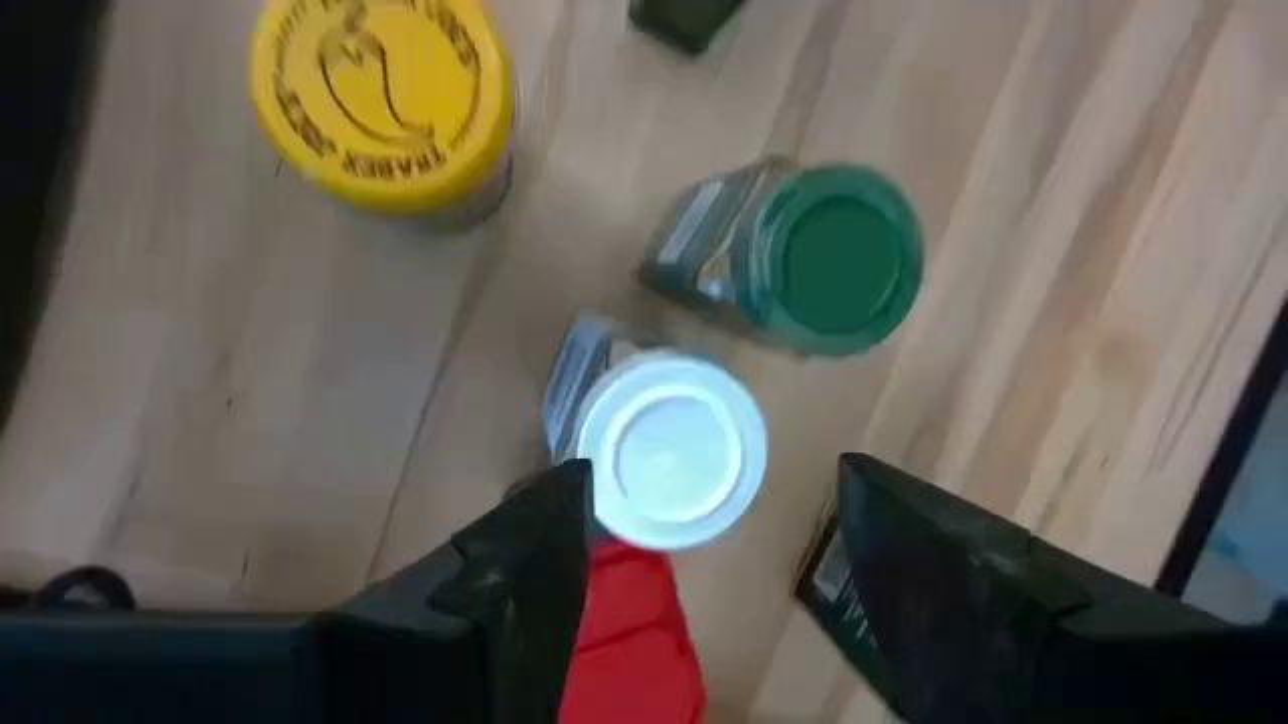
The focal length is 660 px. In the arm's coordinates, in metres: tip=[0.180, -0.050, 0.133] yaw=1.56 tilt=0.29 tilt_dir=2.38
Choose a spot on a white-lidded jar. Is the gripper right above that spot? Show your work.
White-lidded jar: at (669, 447)
Going straight down, the gripper lands at: (669, 442)
Gap right in the picture ≈ 0.000 m
Gap up in the picture ≈ -0.001 m
Picture right, in the arm's axes = (cos(yaw), sin(yaw)) = (cos(1.56), sin(1.56)) = (0.011, 1.000)
Picture up, in the arm's axes = (-sin(yaw), cos(yaw)) = (-1.000, 0.011)
Move = gap right * picture right + gap up * picture up = 0.000 * (0.011, 1.000) + (-0.001) * (-1.000, 0.011) = (0.001, 0.000) m
New position = tip + move = (0.180, -0.050) + (0.001, 0.000) = (0.181, -0.050) m
Length of the move = sqrt(0.001^2 + 0.000^2) = 0.001 m
Lined up (within 0.02 m)? 0.001 < 0.02, so yes
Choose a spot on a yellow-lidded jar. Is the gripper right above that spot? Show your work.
Yellow-lidded jar: at (379, 99)
Going straight down, the gripper lands at: (669, 442)
Gap right in the picture ≈ -0.055 m
Gap up in the picture ≈ 0.067 m
Picture right, in the arm's axes = (cos(yaw), sin(yaw)) = (cos(1.56), sin(1.56)) = (0.011, 1.000)
Picture up, in the arm's axes = (-sin(yaw), cos(yaw)) = (-1.000, 0.011)
Move = gap right * picture right + gap up * picture up = -0.055 * (0.011, 1.000) + 0.067 * (-1.000, 0.011) = (-0.068, -0.054) m
New position = tip + move = (0.180, -0.050) + (-0.068, -0.054) = (0.112, -0.104) m
Length of the move = sqrt((-0.068)^2 + (-0.054)^2) = 0.087 m
Lined up (within 0.02 m)? 0.087 >= 0.02, so no
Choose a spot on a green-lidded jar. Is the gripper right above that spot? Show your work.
Green-lidded jar: at (830, 256)
Going straight down, the gripper lands at: (669, 442)
Gap right in the picture ≈ 0.039 m
Gap up in the picture ≈ 0.039 m
Picture right, in the arm's axes = (cos(yaw), sin(yaw)) = (cos(1.56), sin(1.56)) = (0.011, 1.000)
Picture up, in the arm's axes = (-sin(yaw), cos(yaw)) = (-1.000, 0.011)
Move = gap right * picture right + gap up * picture up = 0.039 * (0.011, 1.000) + 0.039 * (-1.000, 0.011) = (-0.039, 0.039) m
New position = tip + move = (0.180, -0.050) + (-0.039, 0.039) = (0.141, -0.011) m
Length of the move = sqrt((-0.039)^2 + 0.039^2) = 0.055 m
Lined up (within 0.02 m)? 0.055 >= 0.02, so no
